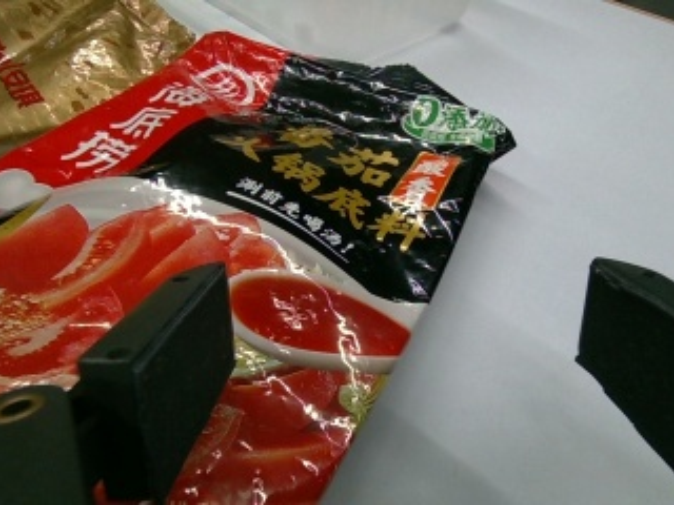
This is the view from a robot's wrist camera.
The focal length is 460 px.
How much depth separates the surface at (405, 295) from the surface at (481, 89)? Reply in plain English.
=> Just about 0.128 meters.
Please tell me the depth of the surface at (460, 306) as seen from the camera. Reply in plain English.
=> Around 0.161 meters.
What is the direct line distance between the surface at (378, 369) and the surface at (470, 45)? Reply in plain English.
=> Roughly 0.254 meters.
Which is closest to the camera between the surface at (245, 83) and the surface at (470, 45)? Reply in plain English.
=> The nearer one is the surface at (245, 83).
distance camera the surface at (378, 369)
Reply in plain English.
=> Depth: 0.114 meters.
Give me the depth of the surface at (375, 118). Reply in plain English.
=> The surface at (375, 118) sits about 0.184 meters away.
